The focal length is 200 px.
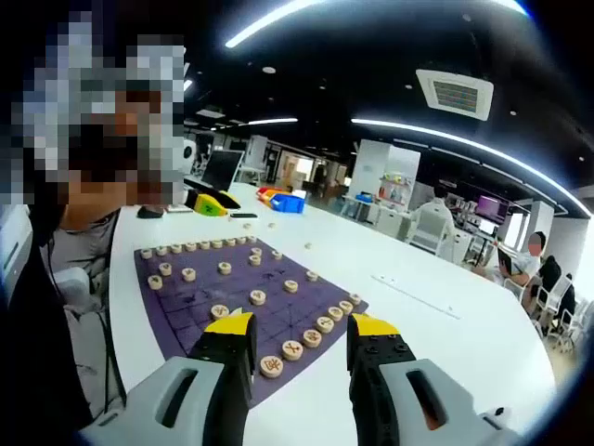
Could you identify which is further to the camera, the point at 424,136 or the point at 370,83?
the point at 424,136

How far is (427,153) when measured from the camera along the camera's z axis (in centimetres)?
438.8

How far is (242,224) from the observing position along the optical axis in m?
0.682

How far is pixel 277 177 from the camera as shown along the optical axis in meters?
5.477

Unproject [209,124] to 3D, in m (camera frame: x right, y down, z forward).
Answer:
(-2.741, -3.015, 4.829)

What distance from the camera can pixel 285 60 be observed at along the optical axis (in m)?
2.141

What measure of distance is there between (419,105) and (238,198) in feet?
9.906

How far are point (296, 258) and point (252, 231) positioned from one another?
20.0 centimetres

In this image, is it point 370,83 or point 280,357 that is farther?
point 370,83

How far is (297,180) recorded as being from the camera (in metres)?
5.528

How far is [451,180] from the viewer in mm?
4268

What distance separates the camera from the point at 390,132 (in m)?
4.211

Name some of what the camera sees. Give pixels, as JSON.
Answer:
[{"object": "person", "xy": [56, 251]}]

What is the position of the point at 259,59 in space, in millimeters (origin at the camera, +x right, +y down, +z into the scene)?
(-643, -2547, 2171)

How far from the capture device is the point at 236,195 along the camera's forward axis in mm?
1175

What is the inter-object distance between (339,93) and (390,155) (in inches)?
72.23

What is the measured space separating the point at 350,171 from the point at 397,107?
2942mm

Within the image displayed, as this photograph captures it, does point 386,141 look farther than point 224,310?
Yes
